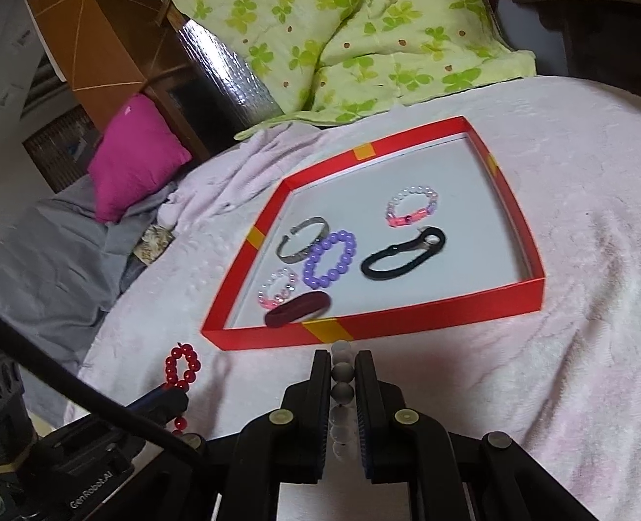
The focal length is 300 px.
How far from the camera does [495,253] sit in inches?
7.33

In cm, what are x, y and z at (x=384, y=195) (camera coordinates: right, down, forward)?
(6.6, -6.8, 30.6)

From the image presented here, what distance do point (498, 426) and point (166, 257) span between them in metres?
0.669

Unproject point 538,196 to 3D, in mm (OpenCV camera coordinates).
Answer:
(189, -59, 209)

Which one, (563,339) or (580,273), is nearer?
(563,339)

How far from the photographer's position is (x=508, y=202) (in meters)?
0.194

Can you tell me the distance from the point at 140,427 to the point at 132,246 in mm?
801

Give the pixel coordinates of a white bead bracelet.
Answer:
[342,391]

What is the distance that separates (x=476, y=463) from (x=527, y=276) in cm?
14.7

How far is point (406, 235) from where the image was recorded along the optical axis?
0.800ft

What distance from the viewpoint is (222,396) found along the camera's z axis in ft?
0.746

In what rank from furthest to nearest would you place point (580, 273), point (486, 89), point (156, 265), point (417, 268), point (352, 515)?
point (156, 265)
point (486, 89)
point (417, 268)
point (580, 273)
point (352, 515)

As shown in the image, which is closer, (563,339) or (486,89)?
(563,339)

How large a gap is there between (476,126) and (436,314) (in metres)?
0.326

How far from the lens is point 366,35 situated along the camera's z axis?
66.4cm

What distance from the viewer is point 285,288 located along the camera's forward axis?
0.274 meters

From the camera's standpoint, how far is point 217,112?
1037 mm

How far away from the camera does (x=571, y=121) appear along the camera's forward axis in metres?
0.259
